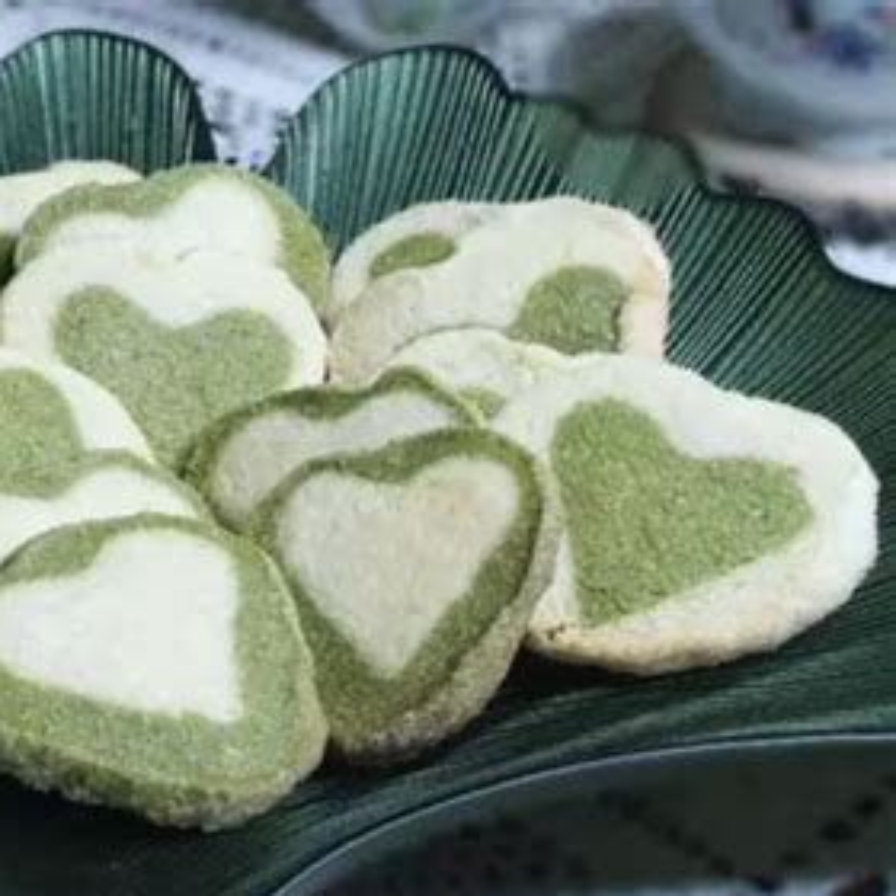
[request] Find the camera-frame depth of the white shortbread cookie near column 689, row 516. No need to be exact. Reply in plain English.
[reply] The white shortbread cookie near column 689, row 516 sits about 49cm away.
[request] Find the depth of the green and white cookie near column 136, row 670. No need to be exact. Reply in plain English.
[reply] The green and white cookie near column 136, row 670 sits about 46cm away.
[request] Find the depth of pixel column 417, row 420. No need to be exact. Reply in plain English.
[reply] Pixel column 417, row 420 sits about 49cm away.
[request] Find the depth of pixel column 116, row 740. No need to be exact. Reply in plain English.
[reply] Pixel column 116, row 740 sits about 45cm away.
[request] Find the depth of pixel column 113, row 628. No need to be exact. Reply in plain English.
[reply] Pixel column 113, row 628 sits about 47cm away.
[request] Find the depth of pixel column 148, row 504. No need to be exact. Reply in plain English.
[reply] Pixel column 148, row 504 sits about 49cm away.
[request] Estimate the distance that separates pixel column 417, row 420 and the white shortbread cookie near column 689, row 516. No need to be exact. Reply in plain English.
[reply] roughly 4cm
